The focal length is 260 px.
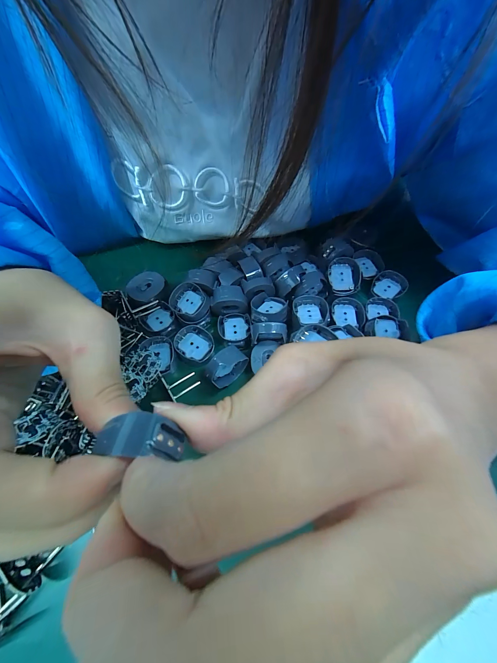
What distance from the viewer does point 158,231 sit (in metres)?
0.221

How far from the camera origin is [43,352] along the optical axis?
9.2cm

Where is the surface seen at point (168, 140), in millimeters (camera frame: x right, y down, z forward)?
(-50, -120, 163)

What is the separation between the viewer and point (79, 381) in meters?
0.093

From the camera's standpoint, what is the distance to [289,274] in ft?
0.644

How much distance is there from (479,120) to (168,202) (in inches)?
7.40

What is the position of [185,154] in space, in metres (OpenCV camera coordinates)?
(-0.042, -0.117, 0.171)

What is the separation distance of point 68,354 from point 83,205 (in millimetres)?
155

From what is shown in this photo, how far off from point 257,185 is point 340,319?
0.113m

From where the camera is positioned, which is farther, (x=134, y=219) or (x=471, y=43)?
(x=134, y=219)

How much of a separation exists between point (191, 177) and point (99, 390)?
159 mm

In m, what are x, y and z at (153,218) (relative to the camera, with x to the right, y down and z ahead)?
(-0.075, -0.089, 0.204)

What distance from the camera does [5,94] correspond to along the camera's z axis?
0.131 meters

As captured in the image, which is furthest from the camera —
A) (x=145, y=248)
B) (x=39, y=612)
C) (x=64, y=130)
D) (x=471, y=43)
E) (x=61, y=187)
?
(x=145, y=248)

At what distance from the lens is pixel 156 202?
0.621 ft

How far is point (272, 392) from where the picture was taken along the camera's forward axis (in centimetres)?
8.6

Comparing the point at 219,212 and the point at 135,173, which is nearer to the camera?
the point at 135,173

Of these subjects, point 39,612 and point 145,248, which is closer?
point 39,612

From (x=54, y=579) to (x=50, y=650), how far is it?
2.5 cm

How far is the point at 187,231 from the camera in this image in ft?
0.695

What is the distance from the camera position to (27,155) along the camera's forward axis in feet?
0.511

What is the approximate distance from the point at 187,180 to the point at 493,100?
0.561ft

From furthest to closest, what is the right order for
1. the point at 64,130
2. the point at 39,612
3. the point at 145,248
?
1. the point at 145,248
2. the point at 64,130
3. the point at 39,612
